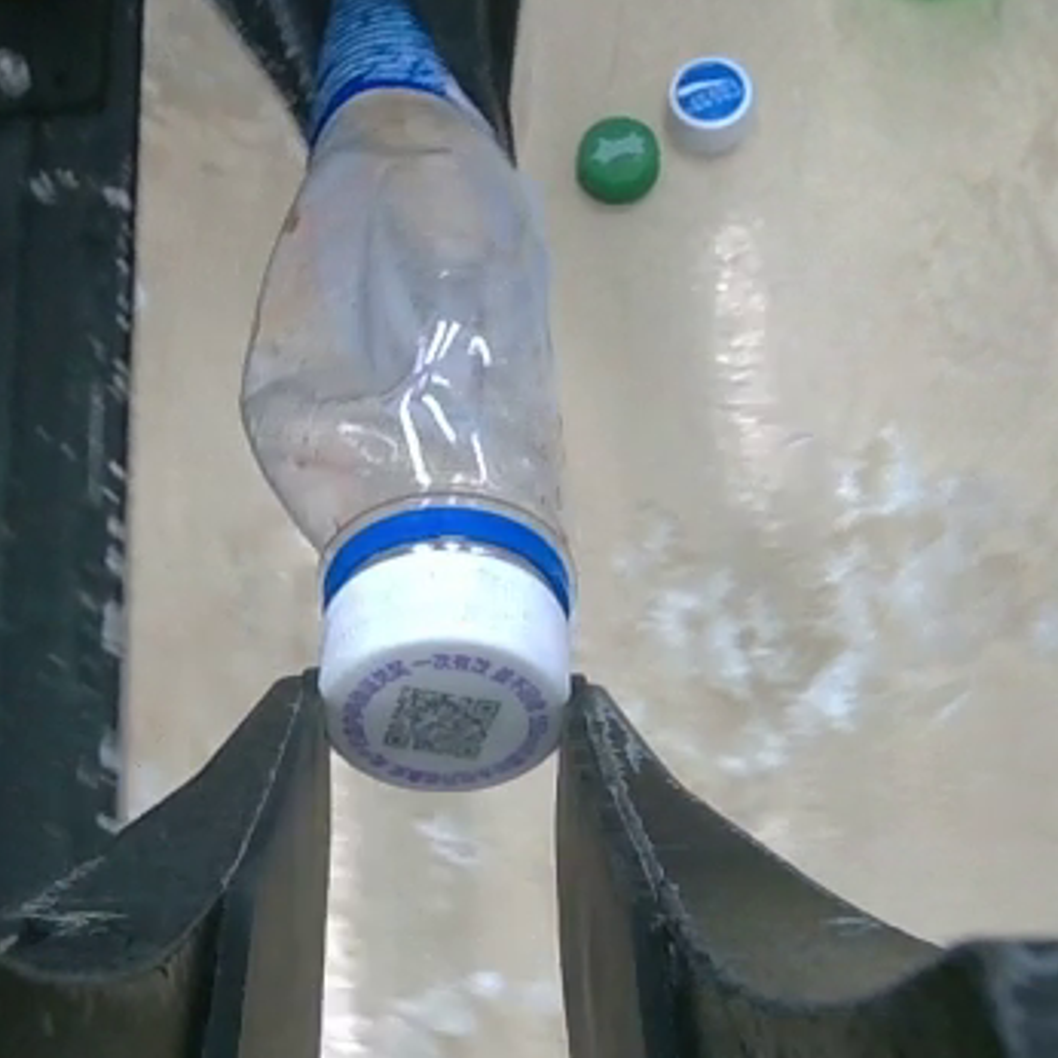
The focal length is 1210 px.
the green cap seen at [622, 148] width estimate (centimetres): 2.9
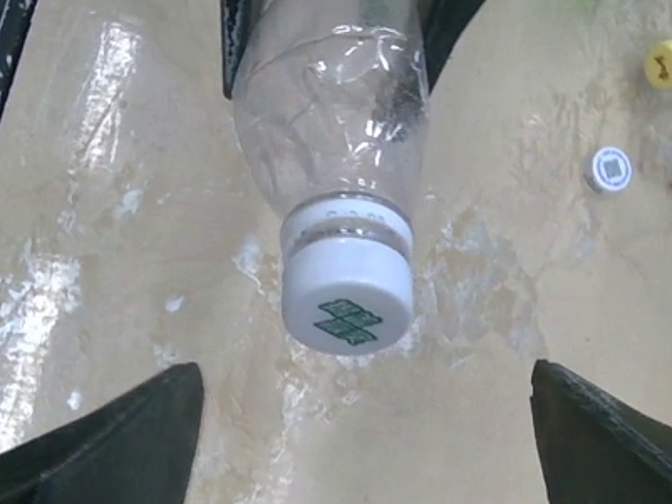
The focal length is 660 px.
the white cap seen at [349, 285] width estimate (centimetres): 2.8
